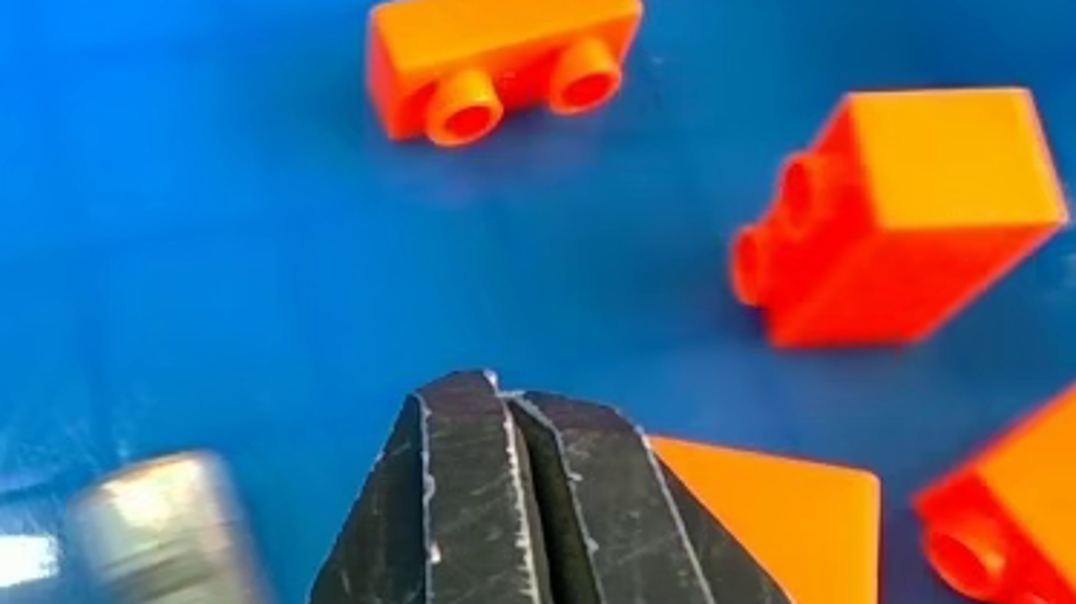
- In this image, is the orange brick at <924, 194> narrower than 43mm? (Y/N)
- Y
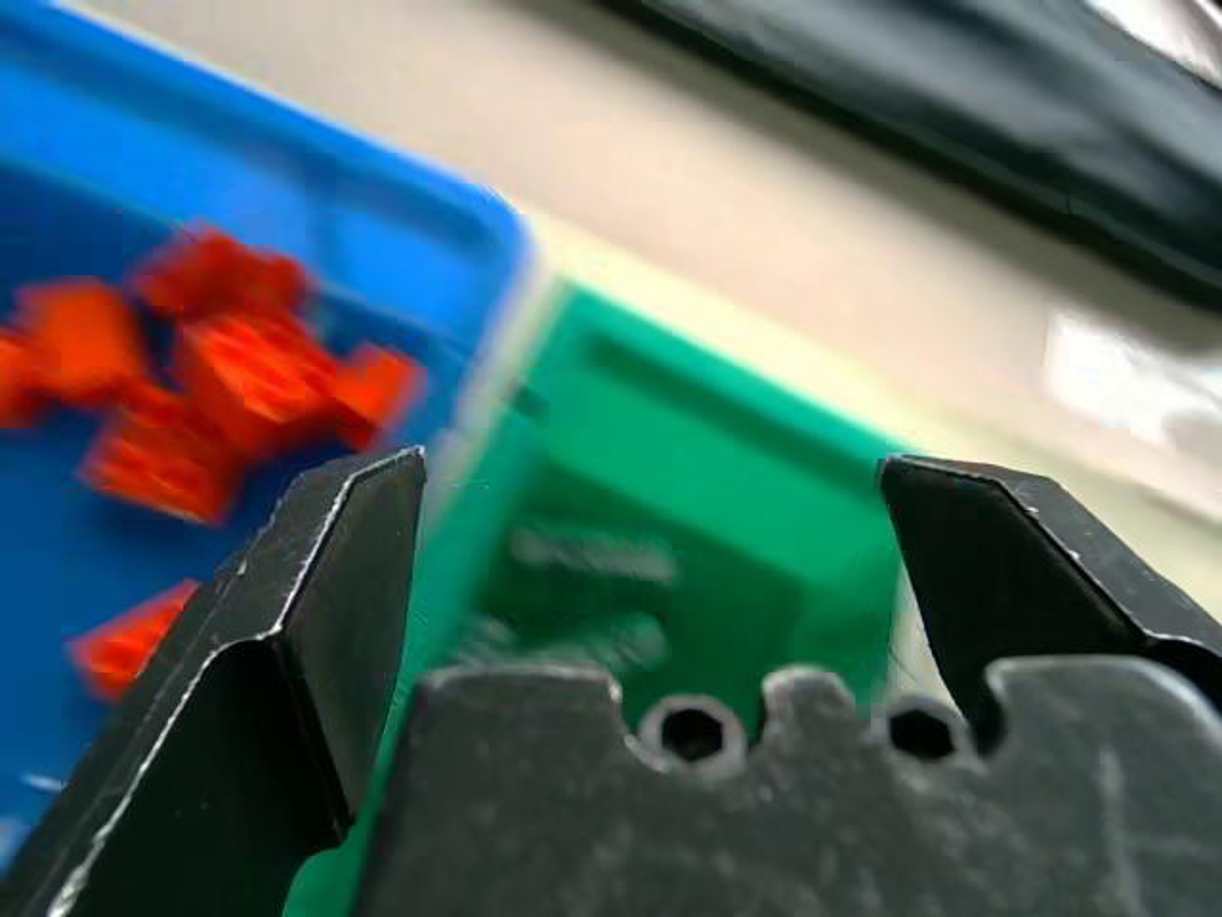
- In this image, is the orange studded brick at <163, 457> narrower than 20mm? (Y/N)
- N
